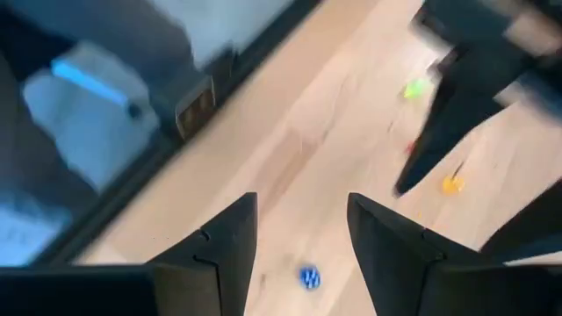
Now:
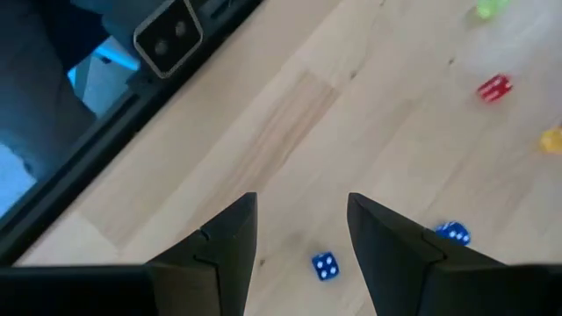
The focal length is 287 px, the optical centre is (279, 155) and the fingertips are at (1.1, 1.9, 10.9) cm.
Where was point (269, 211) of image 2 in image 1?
[267, 237]
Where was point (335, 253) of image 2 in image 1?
[318, 268]
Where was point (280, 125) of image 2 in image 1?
[273, 173]
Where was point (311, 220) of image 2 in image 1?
[299, 244]
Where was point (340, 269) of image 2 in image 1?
[322, 281]
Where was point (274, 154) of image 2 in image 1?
[269, 195]
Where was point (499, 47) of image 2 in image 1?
[418, 120]
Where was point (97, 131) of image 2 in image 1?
[121, 178]
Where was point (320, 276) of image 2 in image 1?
[308, 288]
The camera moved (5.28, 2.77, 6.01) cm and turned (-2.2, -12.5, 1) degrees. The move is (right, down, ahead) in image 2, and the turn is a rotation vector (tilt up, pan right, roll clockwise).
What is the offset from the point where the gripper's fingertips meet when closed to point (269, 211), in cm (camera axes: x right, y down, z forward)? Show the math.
Same point in image 1: (267, 237)
Lens distortion: small
Without the rotation = (267, 237) rotated by (2.2, 12.5, -1) degrees = (331, 226)
Parallax in x = 331 − 269 = 62 px
Pixels from centre = 331 − 279 = 52 px
Depth = (focal length × move right − pixels from centre × move ahead) ÷ parallax = (287 × 5.28 − 52 × 6.01) ÷ 62 = (1515.36 − 312.52) ÷ 62 = 1202.84 ÷ 62 = 19.4 cm
Right of the camera = (x − centre x) × depth ÷ focal length = (269 − 279) × 19.4 ÷ 287 = -0.7 cm
Down from the camera = (y − centre y) × depth ÷ focal length = (211 − 155) × 19.4 ÷ 287 = 3.8 cm
Offset = (right, down, depth) − fingertips = (-0.7, 3.8, 19.4) − (1.1, 1.9, 10.9) = (-1.8, 1.9, 8.5) cm
Would the fingertips close on that exact spot? no
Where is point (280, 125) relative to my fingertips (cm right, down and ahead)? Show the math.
Same point in image 1: (273, 173)
Lens distortion: small
Without the rotation = (273, 173) rotated by (2.2, 12.5, -1) degrees = (337, 162)
Parallax in x = 337 − 280 = 57 px
Pixels from centre = 337 − 279 = 58 px
Depth = (focal length × move right − pixels from centre × move ahead) ÷ parallax = (287 × 5.28 − 58 × 6.01) ÷ 57 = (1515.36 − 348.58) ÷ 57 = 1166.78 ÷ 57 = 20.5 cm
Right of the camera = (x − centre x) × depth ÷ focal length = (280 − 279) × 20.5 ÷ 287 = 0.1 cm
Down from the camera = (y − centre y) × depth ÷ focal length = (125 − 155) × 20.5 ÷ 287 = -2.1 cm
Offset = (right, down, depth) − fingertips = (0.1, -2.1, 20.5) − (1.1, 1.9, 10.9) = (-1.0, -4.0, 9.6) cm
Would the fingertips close on that exact spot? no
